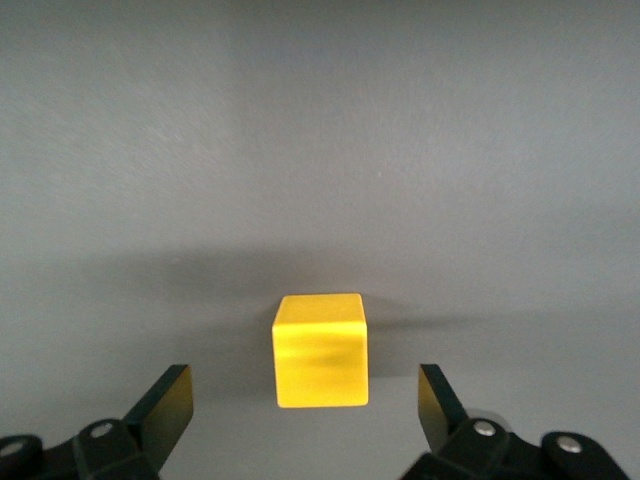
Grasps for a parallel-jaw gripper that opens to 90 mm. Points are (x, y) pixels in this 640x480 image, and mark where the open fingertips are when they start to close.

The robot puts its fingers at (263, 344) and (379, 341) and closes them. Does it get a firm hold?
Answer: Yes

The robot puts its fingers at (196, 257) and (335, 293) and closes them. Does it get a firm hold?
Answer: No

